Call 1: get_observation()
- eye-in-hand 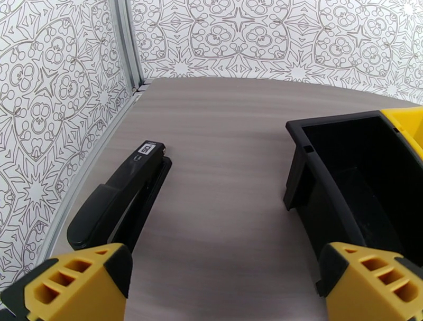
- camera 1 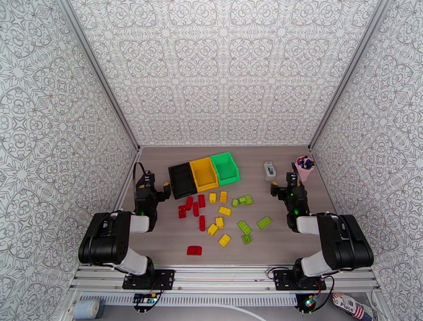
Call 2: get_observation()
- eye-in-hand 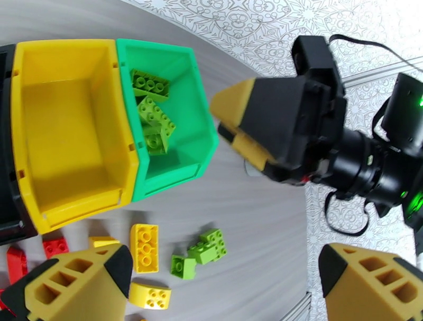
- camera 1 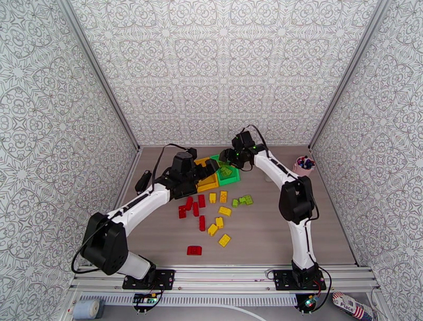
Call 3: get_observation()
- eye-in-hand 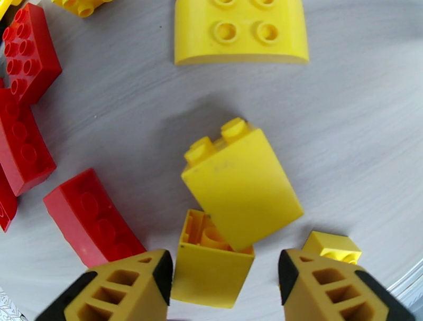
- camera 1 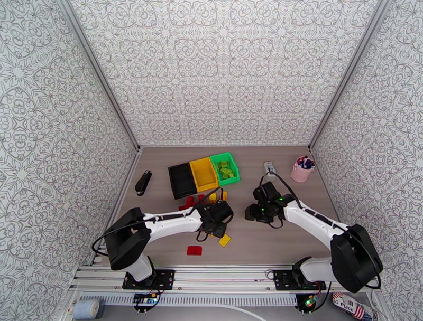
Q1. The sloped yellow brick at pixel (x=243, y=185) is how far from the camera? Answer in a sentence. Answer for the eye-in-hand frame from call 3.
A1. Judging by eye, the sloped yellow brick at pixel (x=243, y=185) is 3.0 in from the camera.

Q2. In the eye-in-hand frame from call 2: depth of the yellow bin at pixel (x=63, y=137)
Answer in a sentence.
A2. Seen from the camera, the yellow bin at pixel (x=63, y=137) lies at a depth of 8.2 in.

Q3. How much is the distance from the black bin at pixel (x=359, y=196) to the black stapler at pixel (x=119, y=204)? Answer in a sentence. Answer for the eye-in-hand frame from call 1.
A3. distance from the black bin at pixel (x=359, y=196) to the black stapler at pixel (x=119, y=204) is roughly 9.4 in

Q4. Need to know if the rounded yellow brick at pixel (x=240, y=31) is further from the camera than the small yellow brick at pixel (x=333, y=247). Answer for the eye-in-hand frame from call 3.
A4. No.

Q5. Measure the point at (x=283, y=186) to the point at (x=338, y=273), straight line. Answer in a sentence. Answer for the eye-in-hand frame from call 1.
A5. The distance from the point at (x=283, y=186) to the point at (x=338, y=273) is 6.1 in.

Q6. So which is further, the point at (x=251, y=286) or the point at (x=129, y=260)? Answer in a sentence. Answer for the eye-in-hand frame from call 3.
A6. As for the point at (x=251, y=286) and the point at (x=129, y=260), the farther away is the point at (x=251, y=286).

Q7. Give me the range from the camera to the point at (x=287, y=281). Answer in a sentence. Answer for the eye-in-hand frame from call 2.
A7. Relative to the camera, the point at (x=287, y=281) sits at a depth of 21.3 in.

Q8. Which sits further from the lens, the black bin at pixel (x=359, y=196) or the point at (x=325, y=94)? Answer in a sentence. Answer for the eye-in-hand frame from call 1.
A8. Depth comparison of the point at (x=325, y=94) and the black bin at pixel (x=359, y=196): the farther is the point at (x=325, y=94).

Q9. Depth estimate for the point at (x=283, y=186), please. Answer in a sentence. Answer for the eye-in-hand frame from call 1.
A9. Seen from the camera, the point at (x=283, y=186) lies at a depth of 8.9 in.

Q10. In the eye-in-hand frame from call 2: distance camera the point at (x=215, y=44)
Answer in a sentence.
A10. The range from the camera to the point at (x=215, y=44) is 19.0 in.

